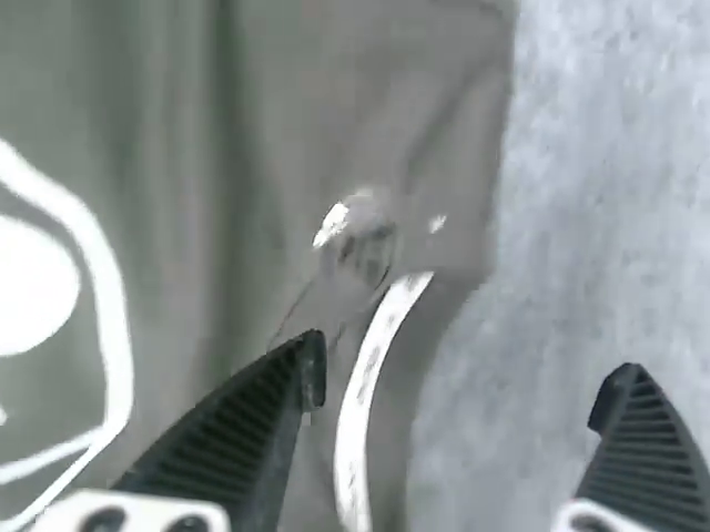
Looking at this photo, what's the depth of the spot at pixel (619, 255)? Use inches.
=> 7.1
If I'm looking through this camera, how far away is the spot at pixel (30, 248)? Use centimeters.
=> 14.2
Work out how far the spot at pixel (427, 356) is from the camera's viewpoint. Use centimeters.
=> 18.0
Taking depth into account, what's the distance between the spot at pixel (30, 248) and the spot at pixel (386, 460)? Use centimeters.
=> 13.8
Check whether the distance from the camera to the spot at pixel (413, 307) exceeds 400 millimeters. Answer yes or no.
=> No.
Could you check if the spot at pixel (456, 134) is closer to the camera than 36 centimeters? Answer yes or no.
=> Yes.
